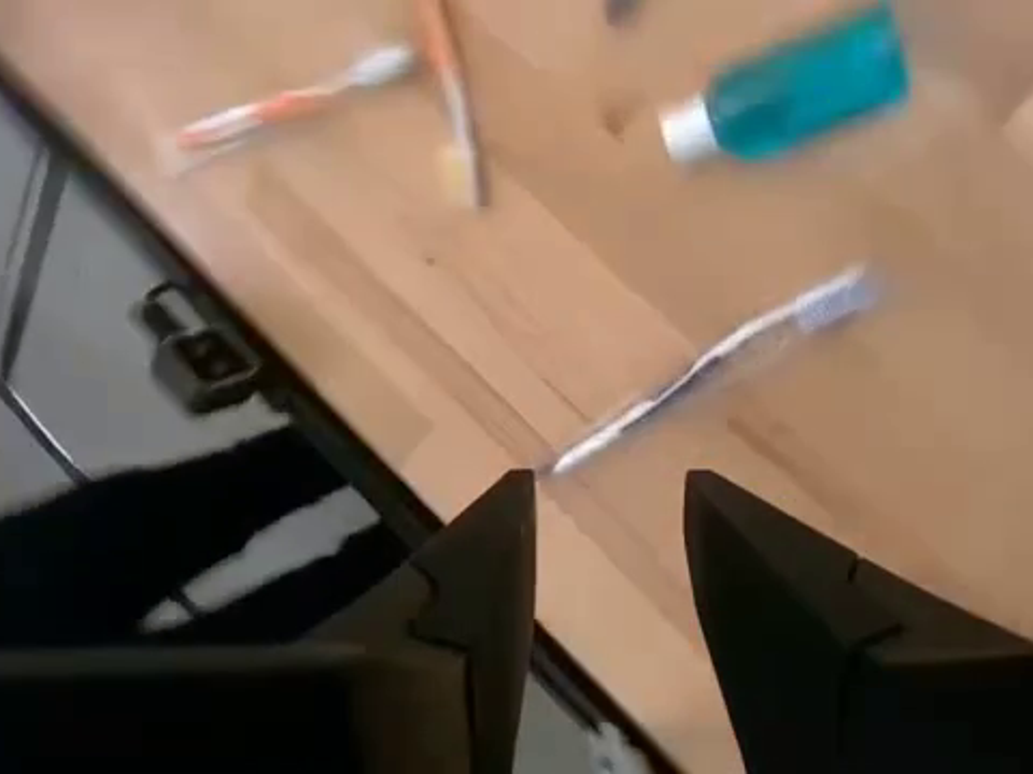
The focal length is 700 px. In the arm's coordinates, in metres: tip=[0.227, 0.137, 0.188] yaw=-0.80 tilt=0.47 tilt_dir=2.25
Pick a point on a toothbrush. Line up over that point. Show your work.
Toothbrush: at (844, 297)
Going straight down, the gripper lands at: (807, 288)
Offset right in the picture ≈ 0.015 m
Offset up in the picture ≈ -0.003 m
Picture right, in the arm's axes = (cos(yaw), sin(yaw)) = (cos(-0.80), sin(-0.80)) = (0.697, -0.717)
Picture up, in the arm's axes = (-sin(yaw), cos(yaw)) = (0.717, 0.697)
Move = offset right × picture right + offset up × picture up = 0.015 × (0.697, -0.717) + (-0.003) × (0.717, 0.697) = (0.008, -0.013) m
New position = tip + move = (0.227, 0.137) + (0.008, -0.013) = (0.235, 0.124) m
Length of the move = √(0.008² + (-0.013)²) = 0.015 m
Already lined up (within 0.02 m)? 0.015 < 0.02, so yes
